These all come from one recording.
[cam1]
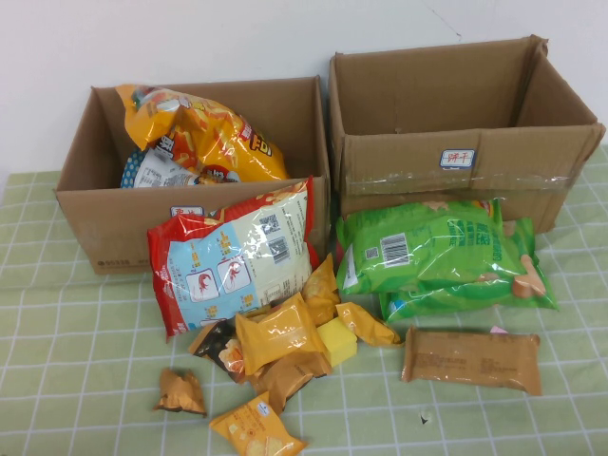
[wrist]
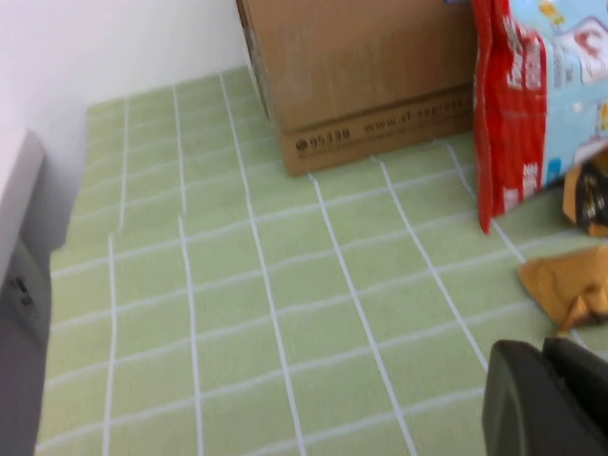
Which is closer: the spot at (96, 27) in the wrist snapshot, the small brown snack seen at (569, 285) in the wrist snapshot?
the small brown snack seen at (569, 285) in the wrist snapshot

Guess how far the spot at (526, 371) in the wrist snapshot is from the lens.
9.6 centimeters

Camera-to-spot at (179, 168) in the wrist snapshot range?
49.2 centimeters

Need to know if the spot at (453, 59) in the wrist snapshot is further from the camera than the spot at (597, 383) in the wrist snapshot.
yep

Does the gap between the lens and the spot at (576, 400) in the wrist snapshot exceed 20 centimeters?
nope

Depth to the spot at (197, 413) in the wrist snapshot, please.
30.4 centimeters

